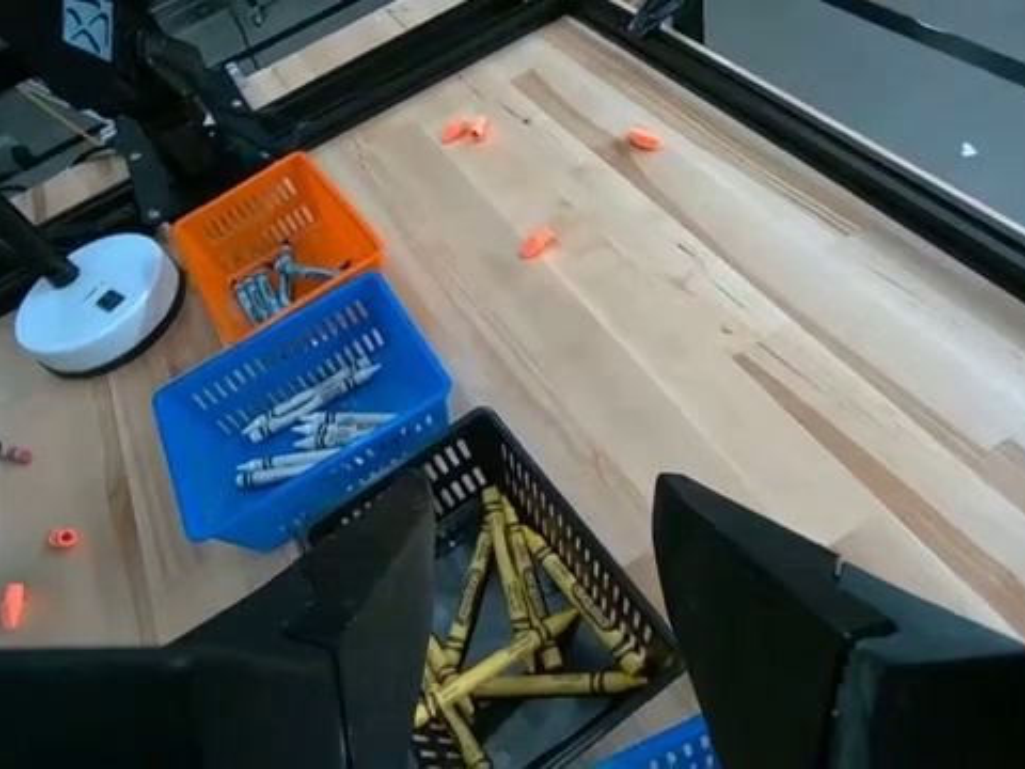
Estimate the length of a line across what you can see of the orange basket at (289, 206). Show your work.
True span ≈ 12.1 cm
Edges: (195, 284), (348, 204)
Span in the image = sqrt((348 - 195)^2 + (284 - 204)^2) = 173 px
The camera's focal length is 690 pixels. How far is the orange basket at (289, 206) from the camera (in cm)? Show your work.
Distance = focal length * true span / span in the image = 690 * 12.1 / 173 = 48.3 cm
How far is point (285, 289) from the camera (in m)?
0.501
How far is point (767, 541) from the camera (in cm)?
7.9
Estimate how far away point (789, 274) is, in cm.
41.8
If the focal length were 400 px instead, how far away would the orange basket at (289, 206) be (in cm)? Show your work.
Distance = focal length * true span / span in the image = 400 * 12.1 / 173 = 28.0 cm
